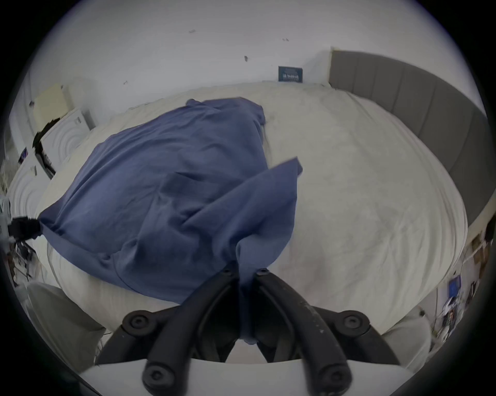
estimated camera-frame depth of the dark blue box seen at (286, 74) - 76.9 centimetres.
